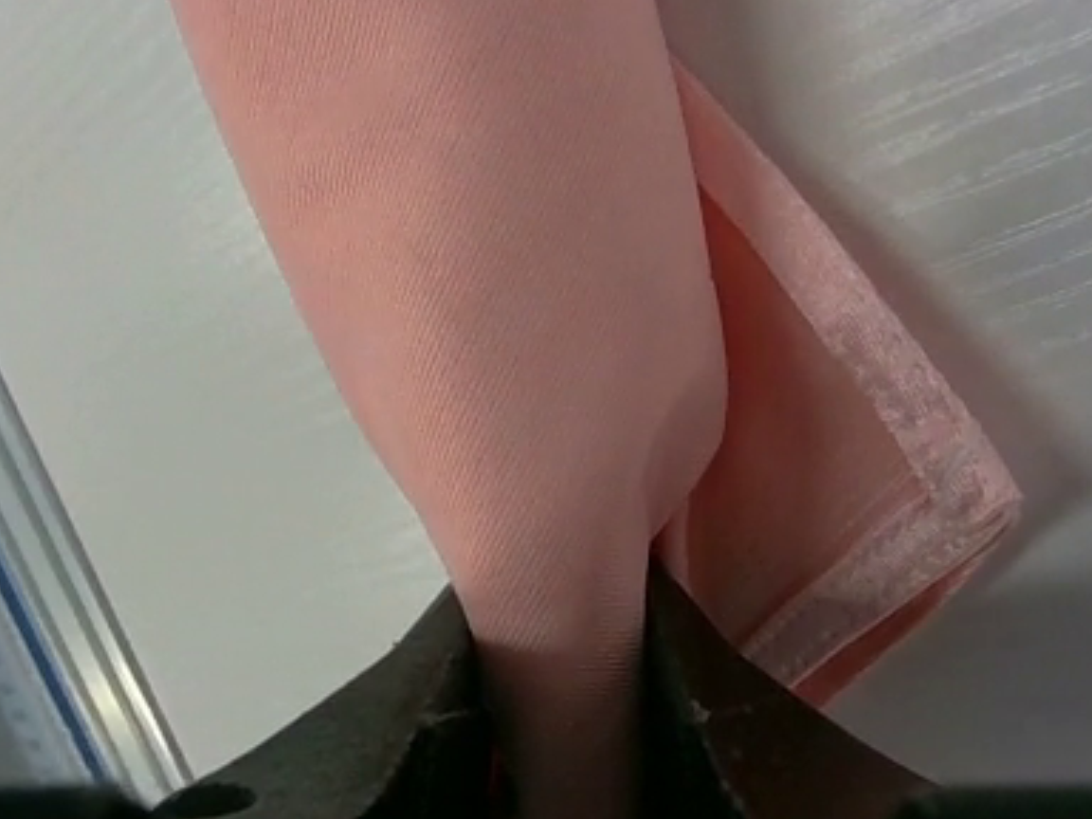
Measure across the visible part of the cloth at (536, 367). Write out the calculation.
Actual span ≈ 5.2 cm
Edges: (361, 427), (849, 263)
Apparent span = √((849 − 361)² + (427 − 263)²) = 515 px
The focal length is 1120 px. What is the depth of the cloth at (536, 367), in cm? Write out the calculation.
Distance = focal length × actual span / apparent span = 1120 × 5.2 / 515 = 11.3 cm
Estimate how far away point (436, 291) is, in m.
0.103
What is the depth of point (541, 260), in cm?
10.2
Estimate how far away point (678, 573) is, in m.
0.126
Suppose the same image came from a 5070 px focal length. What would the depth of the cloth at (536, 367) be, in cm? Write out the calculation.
Distance = focal length × actual span / apparent span = 5070 × 5.2 / 515 = 51.2 cm
